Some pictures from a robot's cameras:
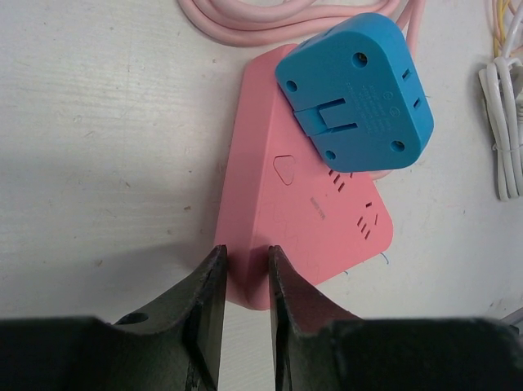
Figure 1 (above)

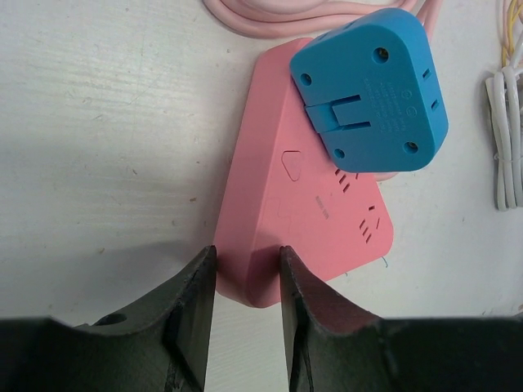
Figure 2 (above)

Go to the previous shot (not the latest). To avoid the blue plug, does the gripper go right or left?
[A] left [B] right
A
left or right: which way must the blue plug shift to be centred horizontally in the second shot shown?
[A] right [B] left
B
